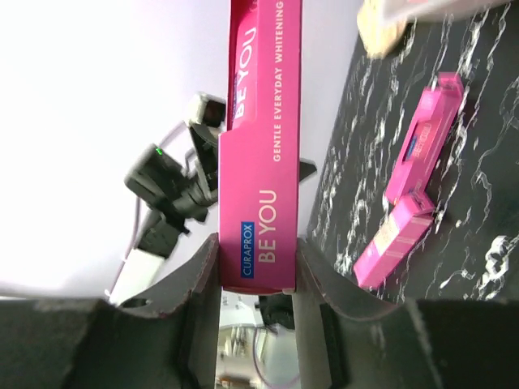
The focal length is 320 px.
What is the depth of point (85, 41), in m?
0.735
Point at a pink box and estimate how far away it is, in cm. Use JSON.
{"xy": [258, 164], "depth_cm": 12.3}
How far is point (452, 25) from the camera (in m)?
0.441
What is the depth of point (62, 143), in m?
0.792
